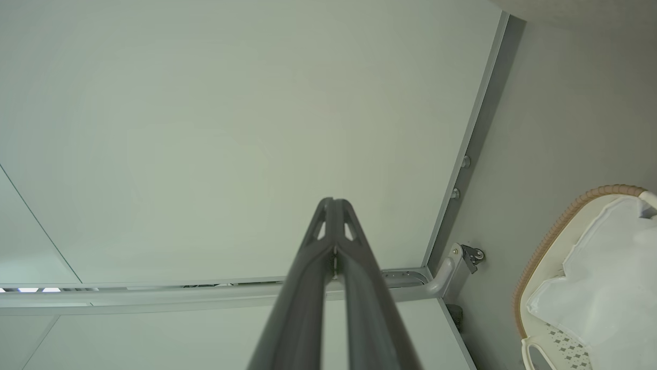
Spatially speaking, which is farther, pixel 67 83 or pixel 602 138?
pixel 67 83

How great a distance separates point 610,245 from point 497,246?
34.5 centimetres

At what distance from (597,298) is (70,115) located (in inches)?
39.88

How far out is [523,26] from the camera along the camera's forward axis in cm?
56.2

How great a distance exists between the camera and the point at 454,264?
0.743 m

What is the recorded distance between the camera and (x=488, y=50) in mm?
567

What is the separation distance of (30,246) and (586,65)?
1365 millimetres

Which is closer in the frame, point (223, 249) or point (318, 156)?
point (318, 156)

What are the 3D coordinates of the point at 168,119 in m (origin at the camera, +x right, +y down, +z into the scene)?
(-0.354, -0.144, 0.573)

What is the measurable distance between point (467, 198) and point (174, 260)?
90.8 cm

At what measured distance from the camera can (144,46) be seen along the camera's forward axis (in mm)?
495

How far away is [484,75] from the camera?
597 millimetres

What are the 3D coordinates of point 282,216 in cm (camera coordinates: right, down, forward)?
(-13.3, 9.1, 75.8)

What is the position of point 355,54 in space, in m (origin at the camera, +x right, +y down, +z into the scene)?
(0.056, -0.275, 0.553)

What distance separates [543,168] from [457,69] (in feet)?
0.906

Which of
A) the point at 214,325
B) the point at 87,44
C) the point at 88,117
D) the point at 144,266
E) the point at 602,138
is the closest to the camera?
the point at 602,138

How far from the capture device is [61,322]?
2.186 feet

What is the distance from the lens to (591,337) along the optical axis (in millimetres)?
375

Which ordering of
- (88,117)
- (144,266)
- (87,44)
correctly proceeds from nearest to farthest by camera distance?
(87,44) < (88,117) < (144,266)

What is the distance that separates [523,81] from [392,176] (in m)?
0.363

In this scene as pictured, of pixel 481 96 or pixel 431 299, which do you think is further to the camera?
pixel 431 299

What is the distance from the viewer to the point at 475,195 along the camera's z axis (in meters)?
0.757

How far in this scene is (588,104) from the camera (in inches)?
17.23
